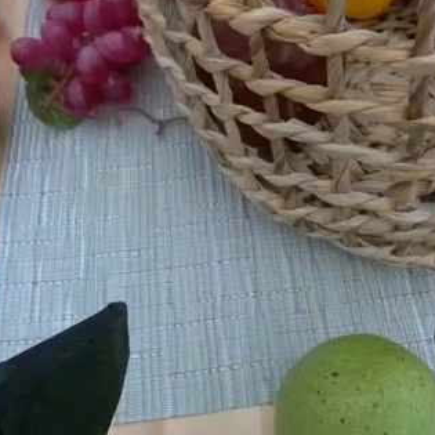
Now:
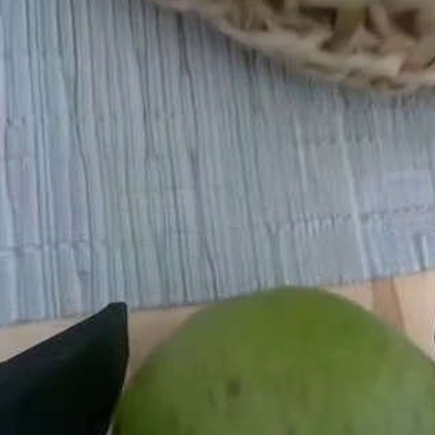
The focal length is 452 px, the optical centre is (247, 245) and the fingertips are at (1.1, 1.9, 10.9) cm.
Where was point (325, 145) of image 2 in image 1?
[400, 298]
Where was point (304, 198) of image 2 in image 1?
[390, 331]
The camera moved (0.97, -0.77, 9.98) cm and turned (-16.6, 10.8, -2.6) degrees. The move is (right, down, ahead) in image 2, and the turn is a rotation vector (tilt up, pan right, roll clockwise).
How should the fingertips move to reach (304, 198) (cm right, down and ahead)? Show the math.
Same point in image 1: (390, 331)
Lens distortion: small
Corrected for the turn = (390, 331) rotated by (16.6, -10.8, 2.6) degrees = (298, 202)
Parallax in x = 298 - 304 = -6 px, too small to triangulate
Depth by eye ≈ 13.3 cm
Right of the camera = (x - centre x) · depth / focal length = (304 - 247) · 13.3 / 452 = 1.7 cm
Down from the camera = (y - centre y) · depth / focal length = (198 - 245) · 13.3 / 452 = -1.4 cm
Offset = (right, down, depth) - fingertips = (1.7, -1.4, 13.3) - (1.1, 1.9, 10.9) = (0.6, -3.3, 2.4) cm
Would the fingertips close on that exact spot? no
